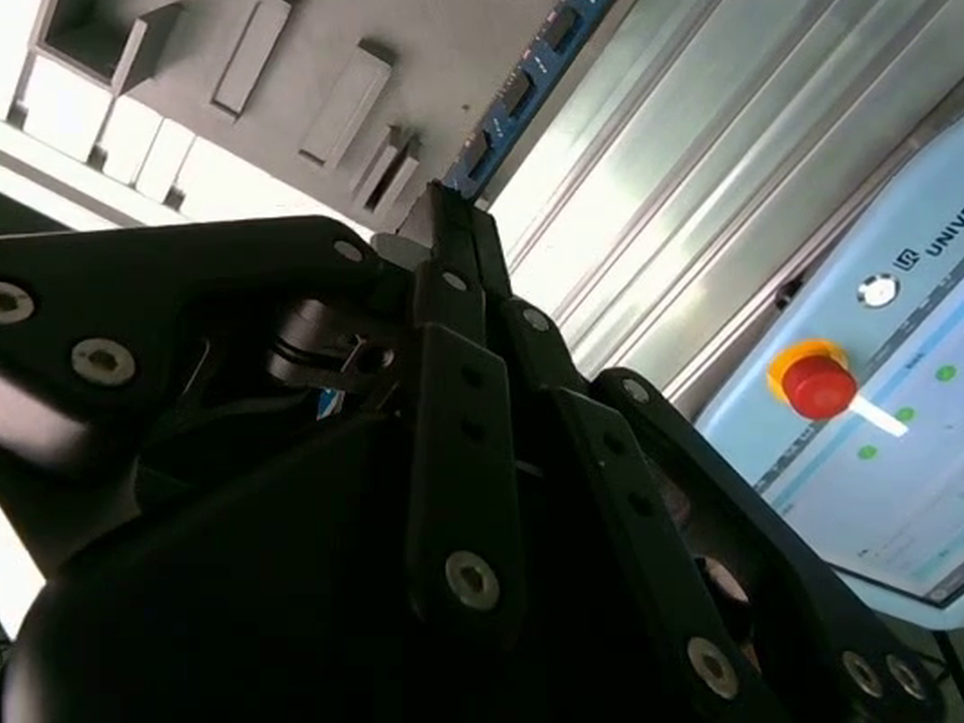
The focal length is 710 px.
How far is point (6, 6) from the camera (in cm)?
30.3
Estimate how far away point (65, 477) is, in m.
0.071
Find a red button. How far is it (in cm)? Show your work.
Position in the image: (821, 389)
Edge pixels: (789, 401), (847, 373)
Apparent span = √((847 - 789)² + (401 - 373)²) = 64 px
Real span ≈ 2.7 cm
Depth = focal length · real span / apparent span = 710 · 2.7 / 64 = 30.0 cm
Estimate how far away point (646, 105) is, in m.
0.314
